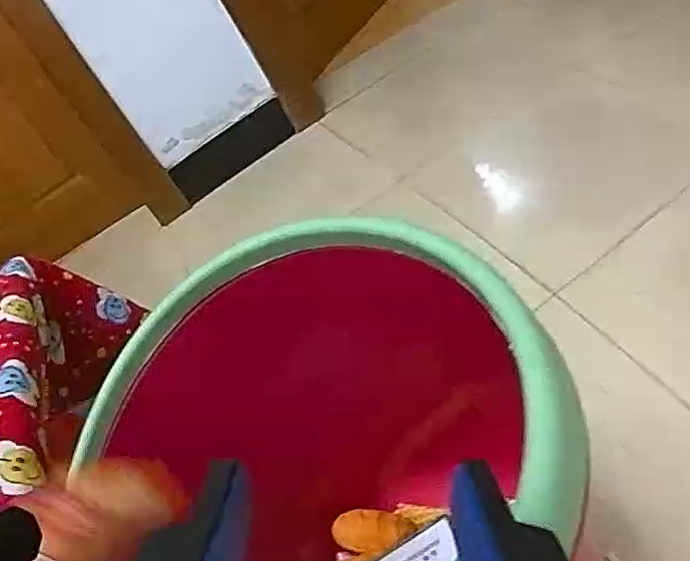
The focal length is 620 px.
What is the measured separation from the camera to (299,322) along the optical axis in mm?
318

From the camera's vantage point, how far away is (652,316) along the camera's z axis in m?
0.795

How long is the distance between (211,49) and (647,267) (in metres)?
1.141

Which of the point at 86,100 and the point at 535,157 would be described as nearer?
the point at 535,157

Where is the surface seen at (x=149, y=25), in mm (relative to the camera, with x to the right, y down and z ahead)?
(-473, -627, 1357)

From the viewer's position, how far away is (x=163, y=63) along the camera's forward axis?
1.421 meters

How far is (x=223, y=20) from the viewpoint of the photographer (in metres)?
1.430

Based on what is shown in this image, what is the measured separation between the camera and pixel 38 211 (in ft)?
5.525

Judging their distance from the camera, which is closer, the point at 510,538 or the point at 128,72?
the point at 510,538

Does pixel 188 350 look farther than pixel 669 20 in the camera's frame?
No

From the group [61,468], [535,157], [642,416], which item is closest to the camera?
[61,468]

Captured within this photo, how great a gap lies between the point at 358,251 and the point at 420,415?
130mm

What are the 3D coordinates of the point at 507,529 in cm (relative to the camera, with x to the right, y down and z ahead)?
(2.7, 4.2, 9.5)

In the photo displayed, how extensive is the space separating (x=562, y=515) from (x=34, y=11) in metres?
1.499

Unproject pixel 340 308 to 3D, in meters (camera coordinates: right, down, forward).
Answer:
(-0.002, 0.014, 0.308)

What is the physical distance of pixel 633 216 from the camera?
943 mm

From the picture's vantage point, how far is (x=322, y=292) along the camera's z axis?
11.94 inches

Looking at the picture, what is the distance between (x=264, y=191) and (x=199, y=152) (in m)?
0.225

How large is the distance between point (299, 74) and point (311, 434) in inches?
54.97

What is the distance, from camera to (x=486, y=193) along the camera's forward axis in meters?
1.152

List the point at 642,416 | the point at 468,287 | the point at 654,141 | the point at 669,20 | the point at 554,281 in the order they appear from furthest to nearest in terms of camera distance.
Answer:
the point at 669,20, the point at 654,141, the point at 554,281, the point at 642,416, the point at 468,287

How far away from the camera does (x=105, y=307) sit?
505 millimetres

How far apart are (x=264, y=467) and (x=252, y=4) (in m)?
1.365
